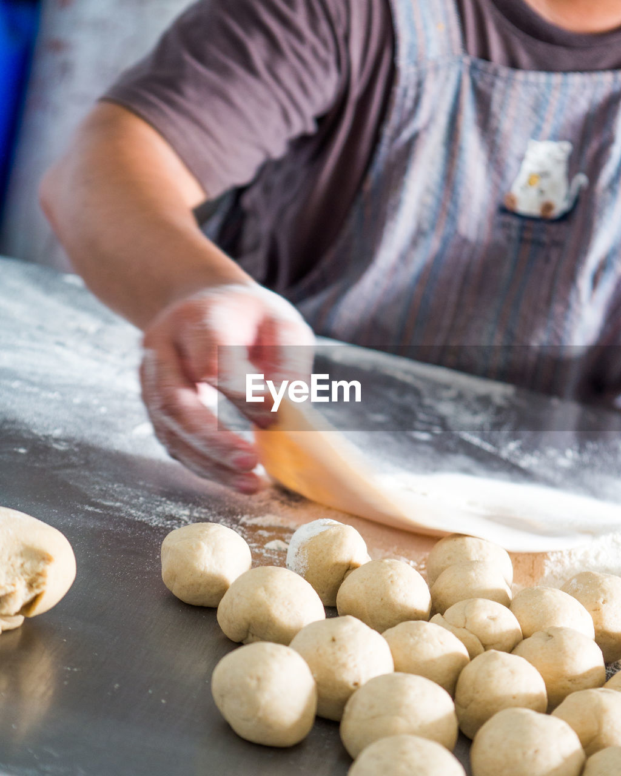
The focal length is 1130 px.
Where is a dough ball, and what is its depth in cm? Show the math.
Pixel: (398, 712)
Opposite edges: (343, 717), (453, 708)
Size in the image = √((453 - 343)² + (717 - 708)²) = 110 px
Physical size ≈ 5.2 cm
Distance from the camera = focal length · physical size / size in the image = 1130 · 5.2 / 110 = 53.4 cm
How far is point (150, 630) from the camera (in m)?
0.587
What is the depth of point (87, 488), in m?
0.699
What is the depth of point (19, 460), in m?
0.711
